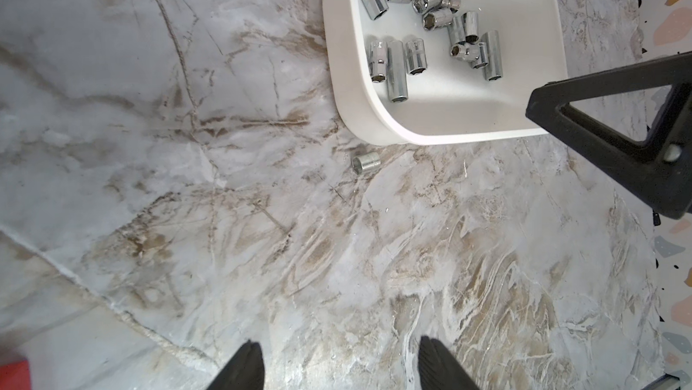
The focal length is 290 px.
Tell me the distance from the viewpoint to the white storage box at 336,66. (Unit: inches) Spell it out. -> Nine inches.
